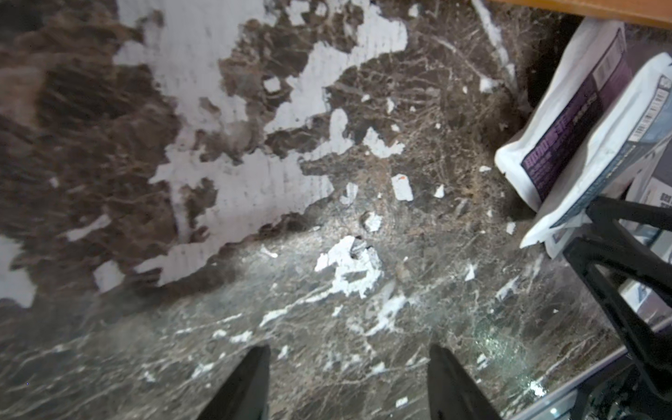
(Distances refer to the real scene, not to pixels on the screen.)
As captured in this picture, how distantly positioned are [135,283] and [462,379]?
0.102 metres

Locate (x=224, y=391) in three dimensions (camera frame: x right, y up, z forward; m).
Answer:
(-0.026, -0.039, 0.076)

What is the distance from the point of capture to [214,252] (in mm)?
113

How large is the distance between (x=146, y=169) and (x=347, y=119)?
67 mm

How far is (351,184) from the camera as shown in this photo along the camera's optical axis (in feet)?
0.410

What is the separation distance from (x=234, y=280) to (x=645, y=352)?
205 millimetres

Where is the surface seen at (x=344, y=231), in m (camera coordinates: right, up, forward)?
(0.004, -0.008, 0.132)

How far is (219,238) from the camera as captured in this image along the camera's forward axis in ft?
0.367

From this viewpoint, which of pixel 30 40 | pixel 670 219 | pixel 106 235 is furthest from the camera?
pixel 670 219

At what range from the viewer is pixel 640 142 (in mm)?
167

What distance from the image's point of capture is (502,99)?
14.1 cm

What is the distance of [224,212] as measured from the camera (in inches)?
4.30

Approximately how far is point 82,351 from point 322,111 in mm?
108

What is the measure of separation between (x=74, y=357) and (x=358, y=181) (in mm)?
110

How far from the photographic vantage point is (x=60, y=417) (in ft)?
0.370

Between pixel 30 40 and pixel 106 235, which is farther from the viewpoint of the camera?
pixel 106 235

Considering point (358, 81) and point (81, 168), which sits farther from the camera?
point (358, 81)

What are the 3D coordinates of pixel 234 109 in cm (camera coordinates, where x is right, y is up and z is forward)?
(-3.2, 3.0, 9.9)

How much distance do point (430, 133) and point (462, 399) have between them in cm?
9.3

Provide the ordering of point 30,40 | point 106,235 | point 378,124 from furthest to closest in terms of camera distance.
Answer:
1. point 378,124
2. point 106,235
3. point 30,40

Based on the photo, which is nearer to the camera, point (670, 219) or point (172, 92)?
point (172, 92)

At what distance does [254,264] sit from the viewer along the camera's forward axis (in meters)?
0.121

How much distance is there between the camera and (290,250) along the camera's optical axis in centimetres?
12.5
